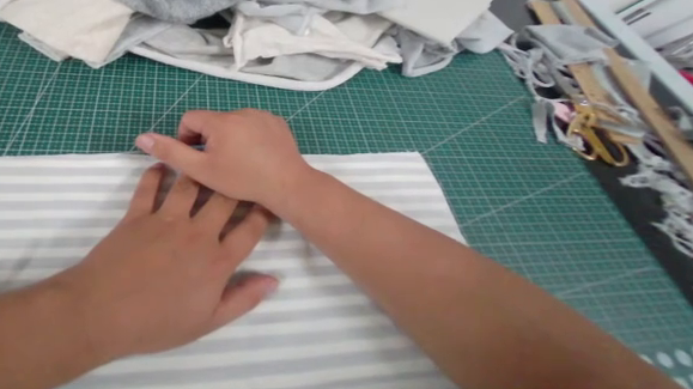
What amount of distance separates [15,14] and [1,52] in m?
0.050

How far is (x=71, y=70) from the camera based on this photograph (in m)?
0.260

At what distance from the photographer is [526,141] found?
48.0cm

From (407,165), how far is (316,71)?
14.9cm

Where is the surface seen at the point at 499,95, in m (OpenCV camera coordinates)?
(0.180, -0.159, 0.498)

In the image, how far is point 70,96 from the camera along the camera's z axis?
0.256m

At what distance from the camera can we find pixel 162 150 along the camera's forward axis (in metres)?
0.239

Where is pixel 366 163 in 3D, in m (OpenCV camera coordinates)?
(0.019, -0.037, 0.372)

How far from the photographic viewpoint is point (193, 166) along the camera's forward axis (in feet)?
0.802

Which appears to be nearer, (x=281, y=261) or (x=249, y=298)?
(x=249, y=298)

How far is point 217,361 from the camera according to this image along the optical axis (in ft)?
0.847

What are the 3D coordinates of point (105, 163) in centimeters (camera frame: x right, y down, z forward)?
(-18.2, -2.2, 25.6)

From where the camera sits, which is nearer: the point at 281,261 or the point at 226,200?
the point at 226,200

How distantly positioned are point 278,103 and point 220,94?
0.059 meters

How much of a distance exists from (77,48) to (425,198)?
360 mm

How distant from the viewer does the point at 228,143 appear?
0.791ft

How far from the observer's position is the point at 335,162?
356 mm

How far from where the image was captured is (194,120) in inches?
9.75

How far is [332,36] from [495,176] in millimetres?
243

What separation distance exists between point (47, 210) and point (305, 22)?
0.315 metres
